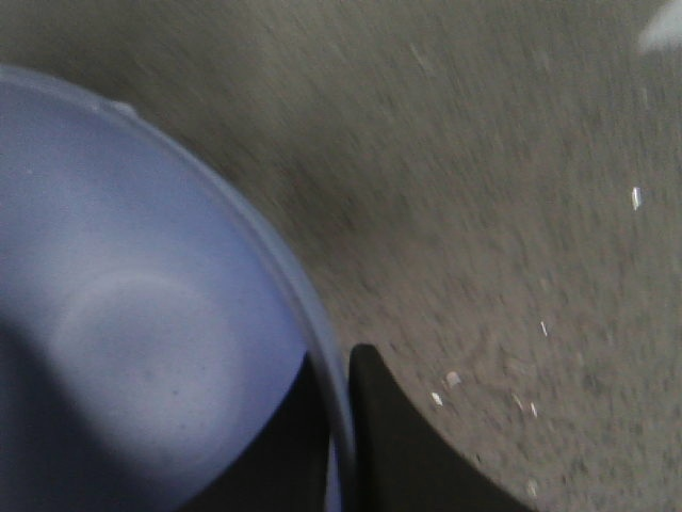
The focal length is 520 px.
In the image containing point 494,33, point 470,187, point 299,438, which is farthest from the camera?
point 494,33

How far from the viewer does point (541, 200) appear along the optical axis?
0.866 feet

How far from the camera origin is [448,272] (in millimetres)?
259

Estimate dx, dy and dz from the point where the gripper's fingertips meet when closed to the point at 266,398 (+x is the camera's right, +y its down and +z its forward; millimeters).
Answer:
(-22, 11, 28)

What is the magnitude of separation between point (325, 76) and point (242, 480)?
10.30 inches

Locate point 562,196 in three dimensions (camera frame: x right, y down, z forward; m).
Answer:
(0.109, -0.024, 0.263)

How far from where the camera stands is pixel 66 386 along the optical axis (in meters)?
0.156

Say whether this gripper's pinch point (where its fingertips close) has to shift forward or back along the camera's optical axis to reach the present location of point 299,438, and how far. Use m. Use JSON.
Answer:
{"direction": "back", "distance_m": 0.040}

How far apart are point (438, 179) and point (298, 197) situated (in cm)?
7.4

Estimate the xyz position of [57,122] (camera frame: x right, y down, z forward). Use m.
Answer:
(-0.072, -0.031, 0.132)

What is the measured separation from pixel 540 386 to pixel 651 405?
0.159ft

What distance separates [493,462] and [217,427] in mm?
147

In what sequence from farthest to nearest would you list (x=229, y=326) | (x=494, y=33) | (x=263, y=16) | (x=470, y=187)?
(x=263, y=16) > (x=494, y=33) > (x=470, y=187) > (x=229, y=326)

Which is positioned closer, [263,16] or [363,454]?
[363,454]

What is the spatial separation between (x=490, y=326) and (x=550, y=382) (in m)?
0.036

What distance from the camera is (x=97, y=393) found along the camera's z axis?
0.155 m

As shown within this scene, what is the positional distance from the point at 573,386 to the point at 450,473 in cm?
20.1

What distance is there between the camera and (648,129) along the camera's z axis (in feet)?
0.879

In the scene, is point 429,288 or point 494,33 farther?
point 494,33

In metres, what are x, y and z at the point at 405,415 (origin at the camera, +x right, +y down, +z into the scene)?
(0.010, 0.027, 0.084)

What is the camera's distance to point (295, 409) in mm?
87

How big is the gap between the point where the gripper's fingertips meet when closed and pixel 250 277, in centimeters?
4.4

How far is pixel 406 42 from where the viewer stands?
29.7 cm

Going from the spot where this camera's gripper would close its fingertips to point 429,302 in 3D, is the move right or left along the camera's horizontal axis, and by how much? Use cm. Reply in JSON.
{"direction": "right", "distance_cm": 4.1}

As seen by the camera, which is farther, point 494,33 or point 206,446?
point 494,33

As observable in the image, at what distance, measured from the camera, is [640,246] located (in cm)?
25.4

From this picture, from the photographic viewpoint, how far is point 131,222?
0.475 ft
